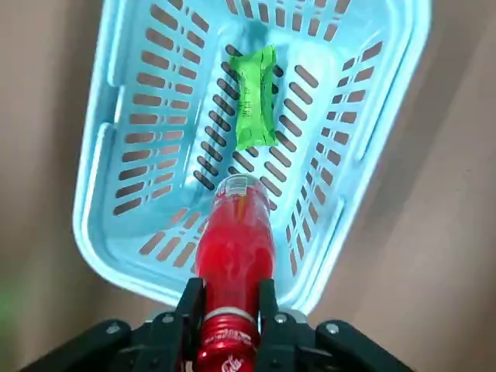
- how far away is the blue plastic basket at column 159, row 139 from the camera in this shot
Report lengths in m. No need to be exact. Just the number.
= 0.35
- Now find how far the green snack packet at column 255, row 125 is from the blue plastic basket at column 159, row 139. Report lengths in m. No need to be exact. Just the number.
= 0.12
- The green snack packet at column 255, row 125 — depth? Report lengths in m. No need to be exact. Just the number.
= 0.37
